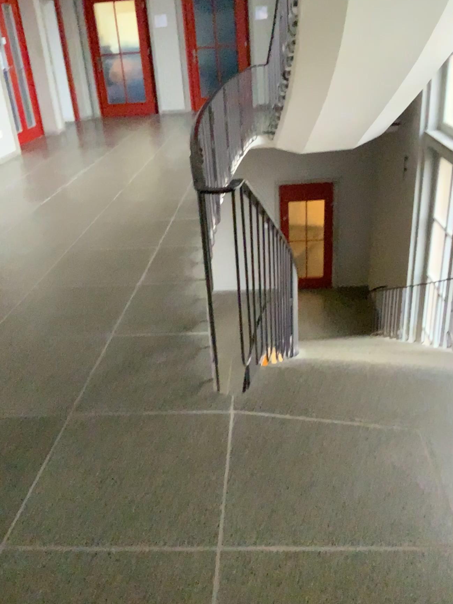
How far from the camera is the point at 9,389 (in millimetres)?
2604

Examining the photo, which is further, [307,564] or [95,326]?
[95,326]

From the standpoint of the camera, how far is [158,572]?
5.39 feet

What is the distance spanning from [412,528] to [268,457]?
55 centimetres

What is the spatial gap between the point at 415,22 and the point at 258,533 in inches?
170

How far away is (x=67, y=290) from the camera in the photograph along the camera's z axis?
11.8 ft

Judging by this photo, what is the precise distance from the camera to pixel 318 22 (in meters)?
4.84

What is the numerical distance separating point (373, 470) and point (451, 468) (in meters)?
0.27

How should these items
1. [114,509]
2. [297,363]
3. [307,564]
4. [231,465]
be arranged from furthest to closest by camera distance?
[297,363] → [231,465] → [114,509] → [307,564]

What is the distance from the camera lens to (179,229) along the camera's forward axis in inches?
178

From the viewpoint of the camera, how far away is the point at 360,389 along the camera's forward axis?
242 centimetres

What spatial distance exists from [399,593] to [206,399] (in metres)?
1.12

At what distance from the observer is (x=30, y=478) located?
203 cm

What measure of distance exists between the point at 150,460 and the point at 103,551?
0.41 meters

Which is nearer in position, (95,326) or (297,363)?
(297,363)

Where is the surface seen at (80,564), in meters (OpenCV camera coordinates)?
(-0.44, 0.79, 1.69)

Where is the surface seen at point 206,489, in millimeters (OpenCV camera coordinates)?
(-71, 648, 1936)

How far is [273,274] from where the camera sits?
3.19 meters

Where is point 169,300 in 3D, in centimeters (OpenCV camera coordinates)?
(-34, -1, 335)

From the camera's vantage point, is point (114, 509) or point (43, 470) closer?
point (114, 509)

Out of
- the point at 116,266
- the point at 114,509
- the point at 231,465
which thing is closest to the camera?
the point at 114,509

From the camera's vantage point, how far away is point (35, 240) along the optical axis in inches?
177

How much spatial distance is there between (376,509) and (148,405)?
1044 millimetres
